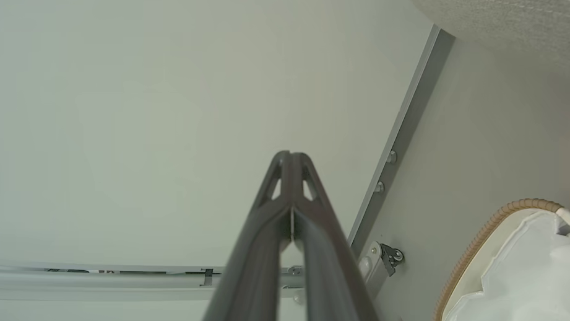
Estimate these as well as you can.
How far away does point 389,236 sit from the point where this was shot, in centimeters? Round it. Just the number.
87
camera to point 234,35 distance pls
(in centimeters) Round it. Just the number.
58
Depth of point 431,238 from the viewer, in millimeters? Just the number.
709
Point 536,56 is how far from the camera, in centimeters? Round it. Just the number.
21
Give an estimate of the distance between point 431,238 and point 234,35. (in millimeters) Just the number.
618
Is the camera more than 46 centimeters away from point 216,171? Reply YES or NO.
YES.
